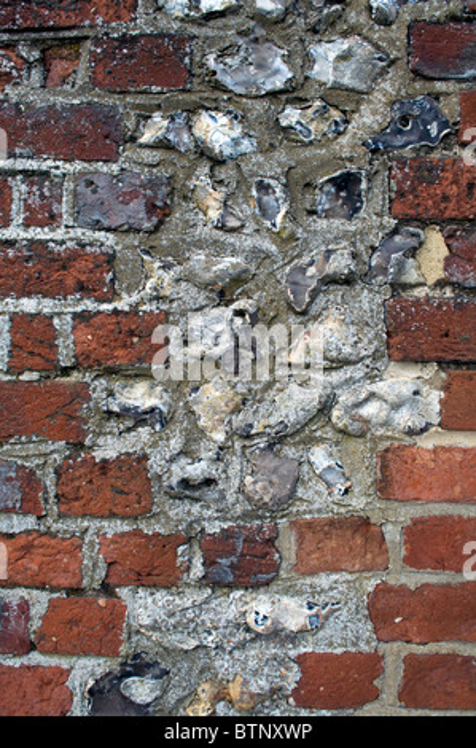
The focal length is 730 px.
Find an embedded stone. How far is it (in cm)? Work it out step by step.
Position in the image: (387, 408)
Endpoints: (331, 412), (438, 405)
Size in pixels = sqrt((438 - 331)^2 + (412 - 405)^2) = 107 px
True size ≈ 12.7 cm
Distance = focal length * true size / size in pixels = 730 * 12.7 / 107 = 86.6 cm
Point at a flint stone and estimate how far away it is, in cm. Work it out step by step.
Position in the image: (347, 64)
Endpoints: (312, 59), (384, 67)
Size in pixels = sqrt((384 - 312)^2 + (67 - 59)^2) = 72 px
True size ≈ 8.4 cm
Distance = focal length * true size / size in pixels = 730 * 8.4 / 72 = 85.2 cm
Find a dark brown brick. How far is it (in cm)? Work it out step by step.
Position in the image: (241, 556)
Endpoints: (204, 562), (276, 551)
Size in pixels = sqrt((276 - 204)^2 + (562 - 551)^2) = 73 px
True size ≈ 8.7 cm
Distance = focal length * true size / size in pixels = 730 * 8.7 / 73 = 87.0 cm
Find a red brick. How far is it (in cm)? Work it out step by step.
Position in the image: (140, 62)
Endpoints: (91, 64), (188, 61)
Size in pixels = sqrt((188 - 91)^2 + (64 - 61)^2) = 97 px
True size ≈ 11.4 cm
Distance = focal length * true size / size in pixels = 730 * 11.4 / 97 = 85.8 cm
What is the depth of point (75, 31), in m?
0.860
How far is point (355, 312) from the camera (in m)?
0.864
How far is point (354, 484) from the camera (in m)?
0.873
